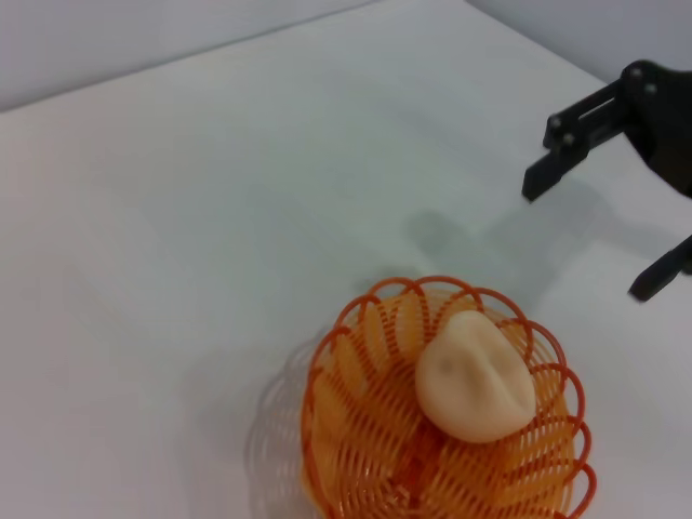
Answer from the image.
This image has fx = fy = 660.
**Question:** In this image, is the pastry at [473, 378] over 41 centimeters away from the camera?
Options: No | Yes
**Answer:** No

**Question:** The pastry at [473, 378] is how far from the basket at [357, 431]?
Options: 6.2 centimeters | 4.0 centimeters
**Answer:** 6.2 centimeters

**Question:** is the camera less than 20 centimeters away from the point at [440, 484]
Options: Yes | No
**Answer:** No

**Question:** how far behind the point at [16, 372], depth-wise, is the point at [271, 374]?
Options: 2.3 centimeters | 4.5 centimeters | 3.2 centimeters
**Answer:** 4.5 centimeters

